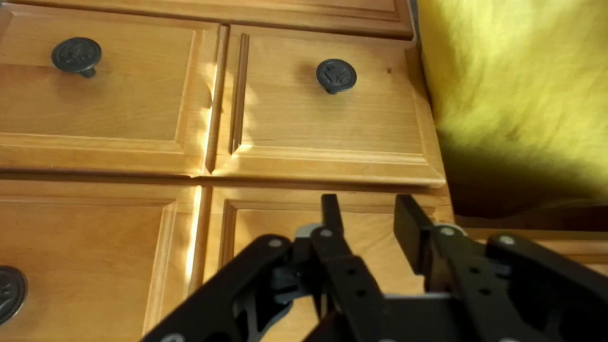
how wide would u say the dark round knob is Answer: about 3.0 cm
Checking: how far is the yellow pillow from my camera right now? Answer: about 26.3 cm
